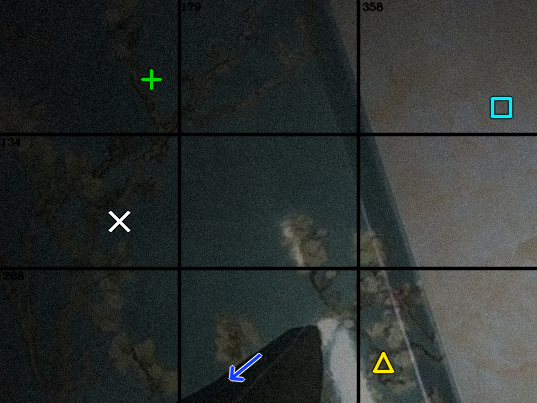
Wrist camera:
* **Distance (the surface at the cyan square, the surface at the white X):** 181 mm.
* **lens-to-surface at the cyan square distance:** 336 mm.
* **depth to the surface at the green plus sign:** 331 mm.
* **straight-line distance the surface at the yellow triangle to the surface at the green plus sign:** 161 mm.
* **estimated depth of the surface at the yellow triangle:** 331 mm.
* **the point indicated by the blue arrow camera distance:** 118 mm.
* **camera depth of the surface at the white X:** 331 mm.
